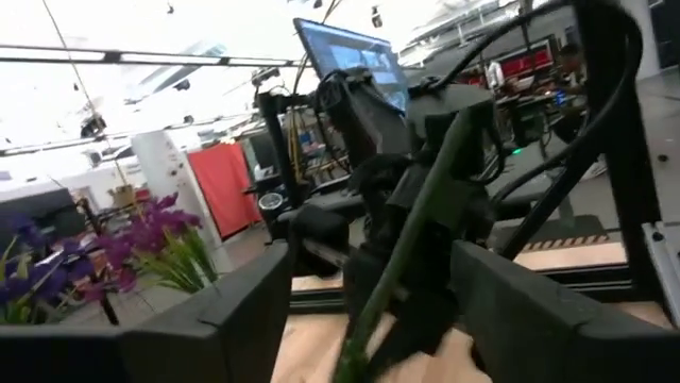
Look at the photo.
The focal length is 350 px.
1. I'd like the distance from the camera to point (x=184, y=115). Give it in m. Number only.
5.219
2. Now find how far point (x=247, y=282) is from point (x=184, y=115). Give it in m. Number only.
5.807
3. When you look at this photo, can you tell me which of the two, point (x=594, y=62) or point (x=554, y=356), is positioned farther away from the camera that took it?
point (x=594, y=62)
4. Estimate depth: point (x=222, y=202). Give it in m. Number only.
5.773
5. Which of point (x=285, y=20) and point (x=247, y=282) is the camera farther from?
point (x=285, y=20)
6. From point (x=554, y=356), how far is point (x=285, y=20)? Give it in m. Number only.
4.694
